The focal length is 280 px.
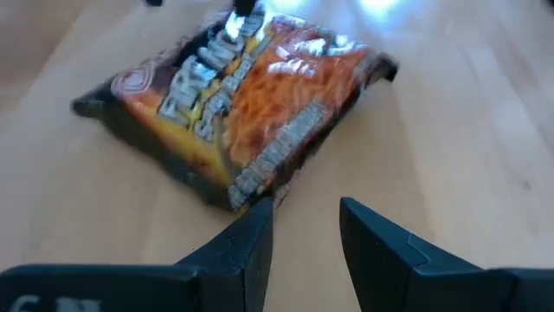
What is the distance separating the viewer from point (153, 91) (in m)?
0.14

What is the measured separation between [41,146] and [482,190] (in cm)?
25.2

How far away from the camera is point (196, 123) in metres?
0.13

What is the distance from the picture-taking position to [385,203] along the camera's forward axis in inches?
6.04

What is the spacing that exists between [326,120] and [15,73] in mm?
200

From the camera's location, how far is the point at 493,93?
0.21 meters

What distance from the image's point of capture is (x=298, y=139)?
12.8 cm

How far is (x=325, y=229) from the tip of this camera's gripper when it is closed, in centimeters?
4.0

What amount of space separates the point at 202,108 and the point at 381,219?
0.09 m

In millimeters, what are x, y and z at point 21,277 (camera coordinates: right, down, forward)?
(-33, 15, 35)

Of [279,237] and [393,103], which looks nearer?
[279,237]

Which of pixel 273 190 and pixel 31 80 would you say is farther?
pixel 31 80

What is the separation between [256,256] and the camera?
0.07m

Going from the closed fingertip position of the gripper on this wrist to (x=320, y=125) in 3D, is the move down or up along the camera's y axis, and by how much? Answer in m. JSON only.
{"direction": "up", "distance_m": 0.035}

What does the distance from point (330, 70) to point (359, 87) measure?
0.02 meters

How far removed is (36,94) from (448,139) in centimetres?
26.2

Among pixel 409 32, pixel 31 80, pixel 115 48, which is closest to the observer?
pixel 31 80

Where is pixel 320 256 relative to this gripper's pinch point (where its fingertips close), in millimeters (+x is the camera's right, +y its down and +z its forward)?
(10, 28, 26)

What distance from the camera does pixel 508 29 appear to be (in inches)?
10.21

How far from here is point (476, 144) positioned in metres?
0.18

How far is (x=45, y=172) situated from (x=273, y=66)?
5.16 inches

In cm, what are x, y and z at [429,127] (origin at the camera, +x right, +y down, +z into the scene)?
(10.0, -2.1, 18.6)

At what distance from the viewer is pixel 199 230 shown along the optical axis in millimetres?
137

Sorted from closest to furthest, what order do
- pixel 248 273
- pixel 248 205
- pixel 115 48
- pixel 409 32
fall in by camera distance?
1. pixel 248 273
2. pixel 248 205
3. pixel 115 48
4. pixel 409 32

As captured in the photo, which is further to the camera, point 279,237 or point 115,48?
point 115,48

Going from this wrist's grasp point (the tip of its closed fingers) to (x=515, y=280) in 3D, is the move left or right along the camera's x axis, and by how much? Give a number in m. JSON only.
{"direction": "right", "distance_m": 0.019}

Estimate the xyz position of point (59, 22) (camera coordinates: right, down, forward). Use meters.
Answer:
(-0.165, -0.102, 0.208)
